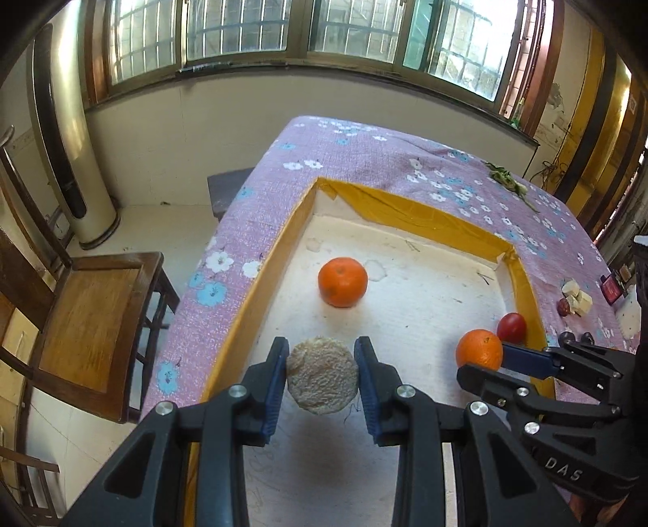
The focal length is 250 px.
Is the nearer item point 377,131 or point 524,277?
point 524,277

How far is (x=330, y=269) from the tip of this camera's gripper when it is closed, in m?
0.057

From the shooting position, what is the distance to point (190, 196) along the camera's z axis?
1356 millimetres

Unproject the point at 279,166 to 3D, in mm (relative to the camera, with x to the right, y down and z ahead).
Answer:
(-55, -151, 308)

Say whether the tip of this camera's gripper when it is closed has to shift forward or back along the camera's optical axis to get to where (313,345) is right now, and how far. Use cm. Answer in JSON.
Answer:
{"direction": "back", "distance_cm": 2.2}

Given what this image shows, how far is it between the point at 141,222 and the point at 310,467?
1728 mm

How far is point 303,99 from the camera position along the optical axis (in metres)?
0.927

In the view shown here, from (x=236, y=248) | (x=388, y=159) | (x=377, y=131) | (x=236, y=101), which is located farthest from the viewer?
(x=236, y=101)

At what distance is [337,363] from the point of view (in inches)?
4.07

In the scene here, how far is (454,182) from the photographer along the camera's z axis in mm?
370

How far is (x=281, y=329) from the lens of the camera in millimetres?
163

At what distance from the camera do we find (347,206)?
23.5cm

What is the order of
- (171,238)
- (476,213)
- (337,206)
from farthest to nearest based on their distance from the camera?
(171,238) > (476,213) > (337,206)

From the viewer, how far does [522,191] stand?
1.324 feet

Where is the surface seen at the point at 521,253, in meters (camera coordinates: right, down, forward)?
(0.288, -0.036, 0.270)

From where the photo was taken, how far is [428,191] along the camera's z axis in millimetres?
329

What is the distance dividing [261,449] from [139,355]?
0.502 metres

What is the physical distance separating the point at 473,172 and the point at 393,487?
0.560m

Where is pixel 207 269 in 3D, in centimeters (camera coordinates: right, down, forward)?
(-9.3, -0.8, 19.3)

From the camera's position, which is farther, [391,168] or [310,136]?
[310,136]

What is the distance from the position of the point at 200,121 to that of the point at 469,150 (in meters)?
1.407

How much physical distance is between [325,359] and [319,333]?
0.203ft

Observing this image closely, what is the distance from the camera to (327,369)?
0.335 feet

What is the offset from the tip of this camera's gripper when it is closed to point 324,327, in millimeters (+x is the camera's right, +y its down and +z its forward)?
(3, -1, 39)

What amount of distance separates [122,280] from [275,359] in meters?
0.611

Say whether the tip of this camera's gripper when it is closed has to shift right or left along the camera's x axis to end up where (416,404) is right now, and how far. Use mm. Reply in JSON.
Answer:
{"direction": "right", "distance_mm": 32}

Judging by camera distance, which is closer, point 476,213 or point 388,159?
point 476,213
